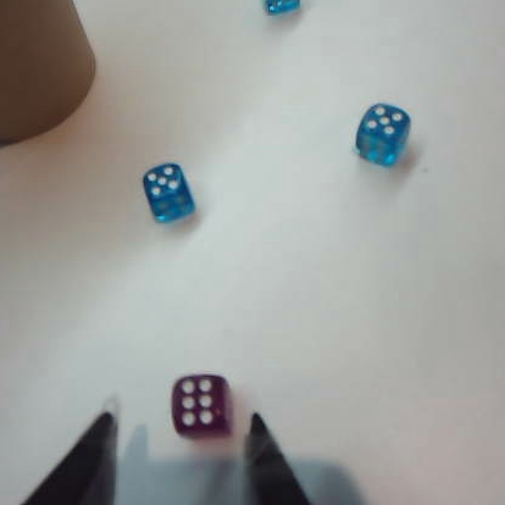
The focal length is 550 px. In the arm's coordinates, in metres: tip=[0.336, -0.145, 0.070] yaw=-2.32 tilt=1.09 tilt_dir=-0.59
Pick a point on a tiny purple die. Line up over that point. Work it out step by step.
Tiny purple die: at (200, 406)
Going straight down, the gripper lands at: (235, 467)
Gap right in the picture ≈ -0.005 m
Gap up in the picture ≈ 0.009 m
Picture right, in the arm's axes = (cos(yaw), sin(yaw)) = (cos(-2.32), sin(-2.32)) = (-0.681, -0.732)
Picture up, in the arm's axes = (-sin(yaw), cos(yaw)) = (0.732, -0.681)
Move = gap right × picture right + gap up × picture up = -0.005 × (-0.681, -0.732) + 0.009 × (0.732, -0.681) = (0.010, -0.002) m
New position = tip + move = (0.336, -0.145) + (0.010, -0.002) = (0.346, -0.147) m
Length of the move = √(0.010² + (-0.002)²) = 0.010 m
Lined up already (within 0.02 m)? 0.010 < 0.02, so yes
